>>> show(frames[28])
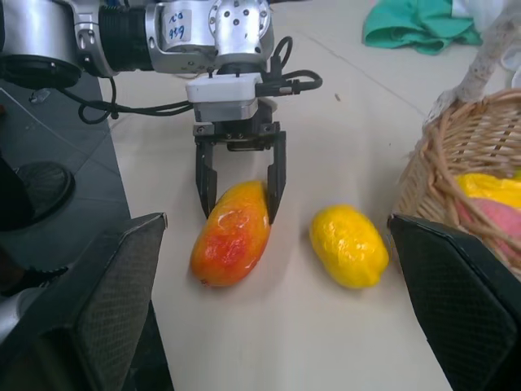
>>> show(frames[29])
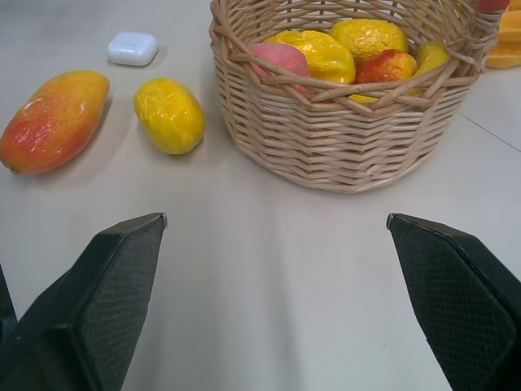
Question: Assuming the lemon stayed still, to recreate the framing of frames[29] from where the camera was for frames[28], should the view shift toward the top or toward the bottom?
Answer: Toward the bottom.

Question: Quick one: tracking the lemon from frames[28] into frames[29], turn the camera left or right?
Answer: Left.

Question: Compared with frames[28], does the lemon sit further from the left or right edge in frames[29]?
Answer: Right.

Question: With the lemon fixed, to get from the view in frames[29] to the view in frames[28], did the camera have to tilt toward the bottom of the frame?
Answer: No.

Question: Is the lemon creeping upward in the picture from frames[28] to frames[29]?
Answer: Yes.

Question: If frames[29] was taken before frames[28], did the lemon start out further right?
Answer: No.

